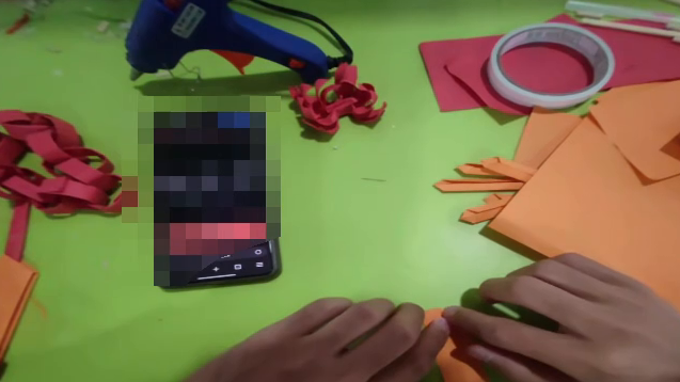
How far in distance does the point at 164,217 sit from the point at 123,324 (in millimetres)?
138

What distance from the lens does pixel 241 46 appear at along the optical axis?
27.4cm

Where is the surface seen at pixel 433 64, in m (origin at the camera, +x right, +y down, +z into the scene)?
(0.077, -0.125, 0.299)

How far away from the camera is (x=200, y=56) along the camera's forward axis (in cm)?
32.7

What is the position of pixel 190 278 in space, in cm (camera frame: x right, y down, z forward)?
(-9.6, 7.6, 22.1)

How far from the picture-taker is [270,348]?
0.466 feet

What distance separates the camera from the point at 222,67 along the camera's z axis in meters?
0.314

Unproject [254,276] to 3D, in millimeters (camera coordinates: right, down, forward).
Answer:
(-55, 74, 216)

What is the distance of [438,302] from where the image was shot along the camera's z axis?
0.643 ft

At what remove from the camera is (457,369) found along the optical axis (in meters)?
0.168

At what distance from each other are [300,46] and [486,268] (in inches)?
9.51

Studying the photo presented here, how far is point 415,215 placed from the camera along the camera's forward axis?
0.233 metres

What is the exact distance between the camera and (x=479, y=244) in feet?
0.704

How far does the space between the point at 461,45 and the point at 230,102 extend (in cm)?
19.2

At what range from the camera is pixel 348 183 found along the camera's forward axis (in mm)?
254
